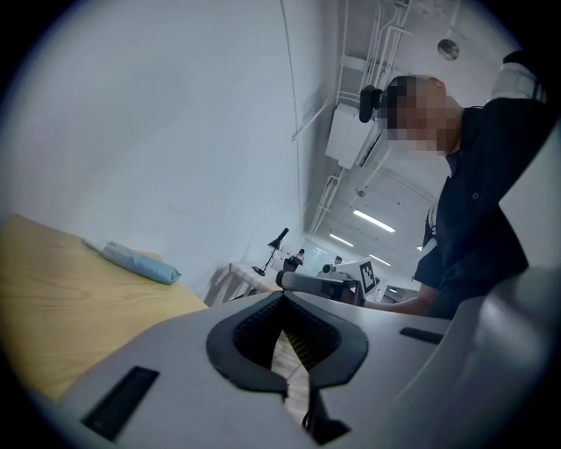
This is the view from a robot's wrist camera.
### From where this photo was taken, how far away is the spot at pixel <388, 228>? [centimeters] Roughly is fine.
About 293 centimeters.

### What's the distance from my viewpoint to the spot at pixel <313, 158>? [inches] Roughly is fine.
About 87 inches.

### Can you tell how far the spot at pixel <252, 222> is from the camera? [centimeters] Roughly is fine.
About 132 centimeters.

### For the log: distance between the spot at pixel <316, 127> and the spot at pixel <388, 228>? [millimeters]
About 3039 millimeters.

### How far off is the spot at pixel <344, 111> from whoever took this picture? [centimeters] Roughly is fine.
About 128 centimeters.

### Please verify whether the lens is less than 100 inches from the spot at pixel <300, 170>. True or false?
True.

